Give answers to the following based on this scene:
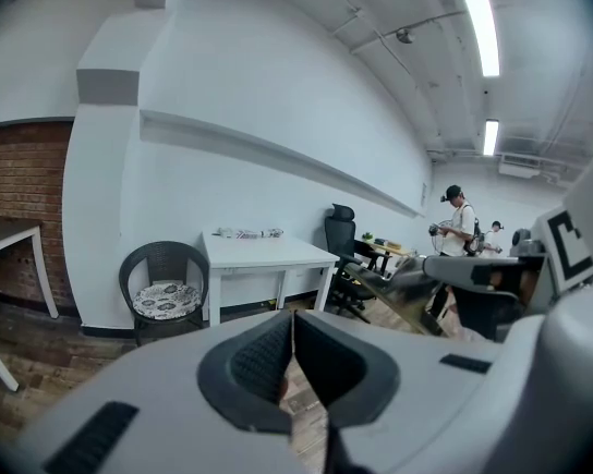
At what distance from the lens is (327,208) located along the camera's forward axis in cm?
183.8

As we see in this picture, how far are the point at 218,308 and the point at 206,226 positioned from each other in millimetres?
661

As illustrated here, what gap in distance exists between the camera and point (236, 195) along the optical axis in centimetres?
121.6

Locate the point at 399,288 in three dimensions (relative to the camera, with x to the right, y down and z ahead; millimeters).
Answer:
(129, 65, 185)

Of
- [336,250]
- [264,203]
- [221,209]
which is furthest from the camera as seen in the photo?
[336,250]

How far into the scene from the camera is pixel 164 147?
2.717 ft

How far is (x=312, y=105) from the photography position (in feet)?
4.025

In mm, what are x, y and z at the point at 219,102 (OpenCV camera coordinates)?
(-500, -878, 818)

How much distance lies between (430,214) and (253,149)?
16.855ft

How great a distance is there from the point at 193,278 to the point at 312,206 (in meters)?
1.295

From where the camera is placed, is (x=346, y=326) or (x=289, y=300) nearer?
(x=346, y=326)

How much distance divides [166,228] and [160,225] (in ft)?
0.147

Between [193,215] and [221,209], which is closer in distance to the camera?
[193,215]

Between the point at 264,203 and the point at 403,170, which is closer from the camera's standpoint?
the point at 264,203

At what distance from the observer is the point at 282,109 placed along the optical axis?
1082 mm

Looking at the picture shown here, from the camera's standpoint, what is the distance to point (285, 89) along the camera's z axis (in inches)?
40.88

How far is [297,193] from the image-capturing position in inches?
61.11

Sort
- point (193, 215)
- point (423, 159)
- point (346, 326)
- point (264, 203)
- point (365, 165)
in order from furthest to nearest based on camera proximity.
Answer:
1. point (423, 159)
2. point (365, 165)
3. point (264, 203)
4. point (193, 215)
5. point (346, 326)

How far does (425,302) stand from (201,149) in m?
1.365

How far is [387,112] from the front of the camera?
2012mm

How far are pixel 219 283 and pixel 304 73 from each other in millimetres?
1797

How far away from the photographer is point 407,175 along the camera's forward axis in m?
2.745

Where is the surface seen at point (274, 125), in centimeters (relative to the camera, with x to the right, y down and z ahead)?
(-16.4, -84.3, 108.2)
